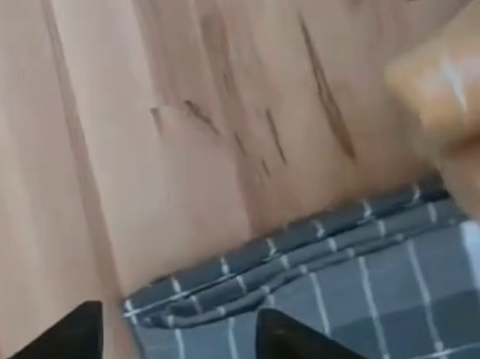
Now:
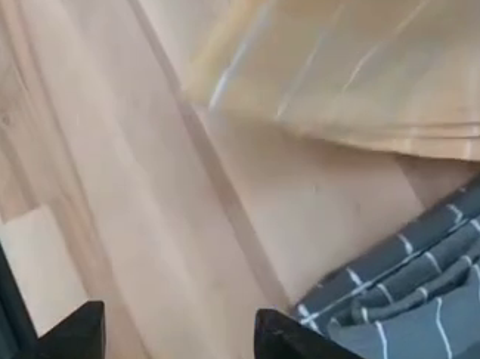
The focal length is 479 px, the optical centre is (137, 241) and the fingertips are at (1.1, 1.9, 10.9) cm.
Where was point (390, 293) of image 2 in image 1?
[200, 305]
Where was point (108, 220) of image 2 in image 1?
out of view
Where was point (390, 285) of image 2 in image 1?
[201, 299]
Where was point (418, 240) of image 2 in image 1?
[235, 263]
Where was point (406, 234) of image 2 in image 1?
[227, 257]
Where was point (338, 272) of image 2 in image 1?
[166, 278]
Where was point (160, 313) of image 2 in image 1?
[5, 282]
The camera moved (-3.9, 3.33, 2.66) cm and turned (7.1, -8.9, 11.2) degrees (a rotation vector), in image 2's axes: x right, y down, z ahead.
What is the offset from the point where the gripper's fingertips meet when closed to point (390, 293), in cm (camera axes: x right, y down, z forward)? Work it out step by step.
Match in image 1: (200, 305)
Lens distortion: small
With the camera's turn undone = (200, 305) rotated by (-7.1, 8.9, -11.2) degrees = (298, 348)
Disparity in x = 298 - 390 = -92 px
Pixels from centre = 298 - 137 = 161 px
Depth = (focal length * move right - pixels from centre * move ahead) / disparity = (479 * (-3.9) - 161 * 2.66) / (-92) = (-1868.1 - 428.26) / (-92) = -2296.36 / (-92) = 25.0 cm
Right of the camera = (x - centre x) * depth / focal length = (390 - 137) * 25.0 / 479 = 13.2 cm
Down from the camera = (y - centre y) * depth / focal length = (293 - 241) * 25.0 / 479 = 2.7 cm
Offset = (right, down, depth) - fingertips = (13.2, 2.7, 25.0) - (1.1, 1.9, 10.9) = (12.1, 0.8, 14.1) cm
Between the fingers? no
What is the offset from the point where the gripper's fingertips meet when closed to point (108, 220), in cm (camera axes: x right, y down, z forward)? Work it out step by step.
Match in image 1: out of view, so can't triangulate
Estimated depth: about 28.7 cm
Right of the camera = (x - centre x) * depth / focal length = (108 - 137) * 28.7 / 479 = -1.7 cm
Down from the camera = (y - centre y) * depth / focal length = (220 - 241) * 28.7 / 479 = -1.3 cm
Offset = (right, down, depth) - fingertips = (-1.7, -1.3, 28.7) - (1.1, 1.9, 10.9) = (-2.8, -3.2, 17.8) cm
Between the fingers? no
